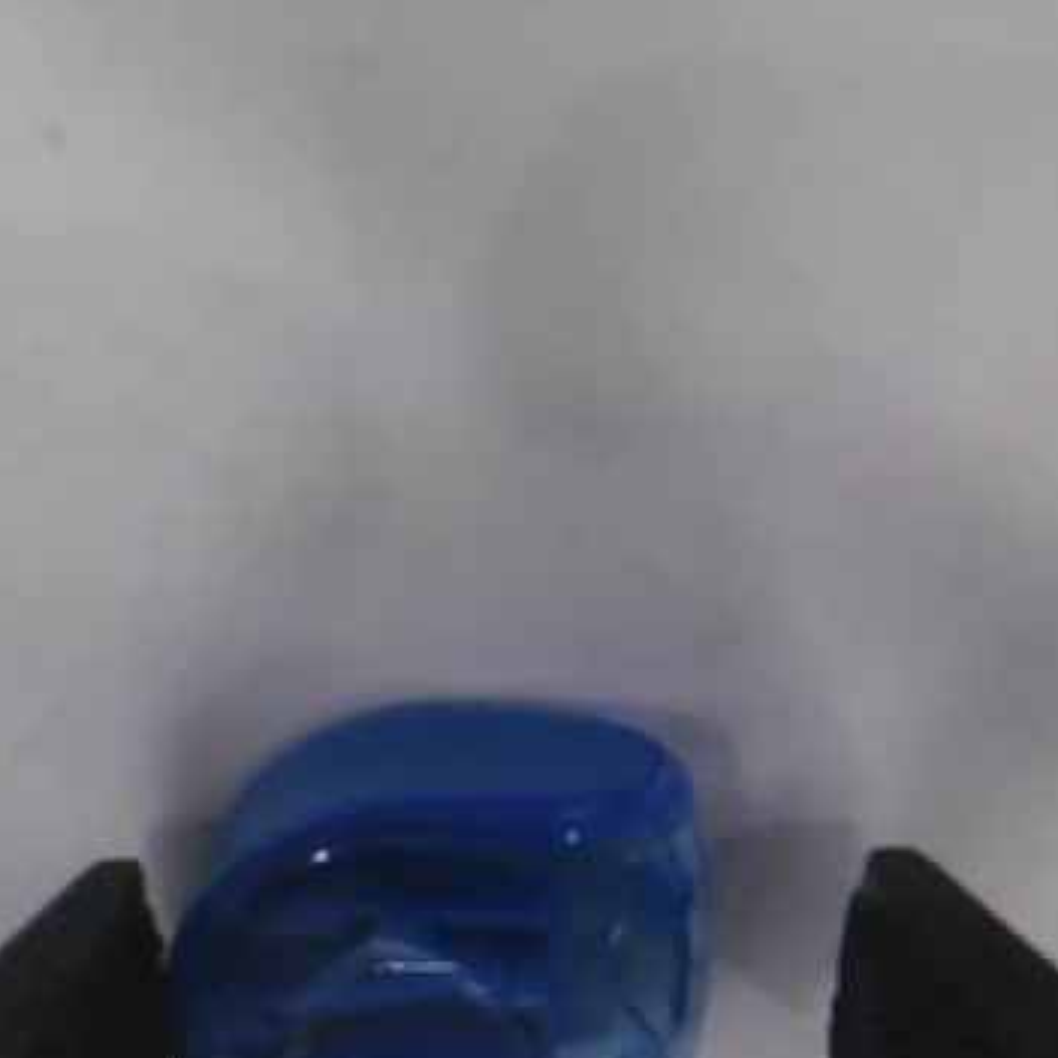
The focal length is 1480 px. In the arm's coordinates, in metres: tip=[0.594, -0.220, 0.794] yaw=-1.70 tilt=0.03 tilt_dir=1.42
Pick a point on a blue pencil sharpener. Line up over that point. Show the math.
Blue pencil sharpener: pixel (444, 957)
Where the gripper would land: (492, 896)
Gap right in the picture ≈ -0.003 m
Gap up in the picture ≈ 0.004 m
Picture right, in the arm's axes = (cos(yaw), sin(yaw)) = (cos(-1.70), sin(-1.70)) = (-0.129, -0.992)
Picture up, in the arm's axes = (-sin(yaw), cos(yaw)) = (0.992, -0.129)
Move = gap right * picture right + gap up * picture up = -0.003 * (-0.129, -0.992) + 0.004 * (0.992, -0.129) = (0.004, 0.002) m
Goal = tip + move = (0.594, -0.220) + (0.004, 0.002) = (0.598, -0.218) m
Distance to move = sqrt(0.004^2 + 0.002^2) = 0.004 m
Lined up before moving (within 0.02 m)? 0.004 < 0.02, so yes
